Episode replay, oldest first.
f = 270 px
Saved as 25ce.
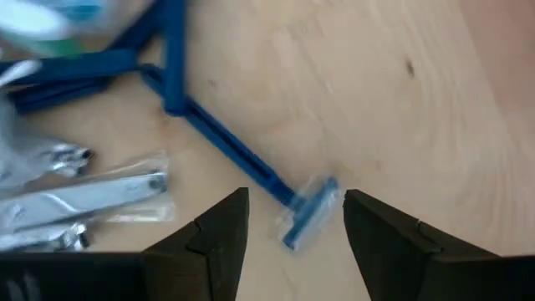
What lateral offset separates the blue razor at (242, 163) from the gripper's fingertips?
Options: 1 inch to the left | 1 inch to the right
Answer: 1 inch to the left
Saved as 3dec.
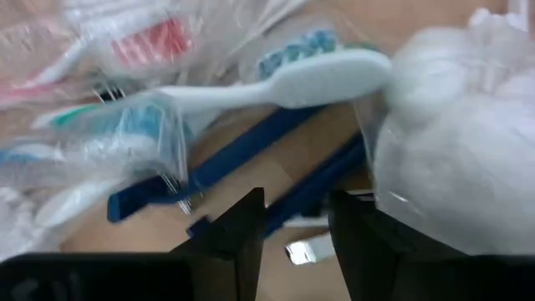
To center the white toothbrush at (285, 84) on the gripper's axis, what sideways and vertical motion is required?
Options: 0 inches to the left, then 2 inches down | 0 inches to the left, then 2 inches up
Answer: 0 inches to the left, then 2 inches up
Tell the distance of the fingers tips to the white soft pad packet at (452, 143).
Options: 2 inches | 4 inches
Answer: 2 inches
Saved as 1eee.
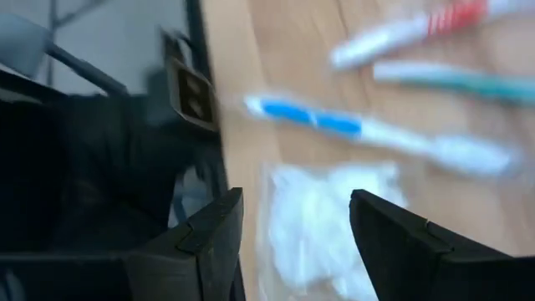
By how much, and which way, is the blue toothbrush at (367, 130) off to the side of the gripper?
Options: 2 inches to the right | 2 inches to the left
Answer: 2 inches to the right
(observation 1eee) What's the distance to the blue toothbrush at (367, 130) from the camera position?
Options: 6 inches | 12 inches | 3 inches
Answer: 6 inches
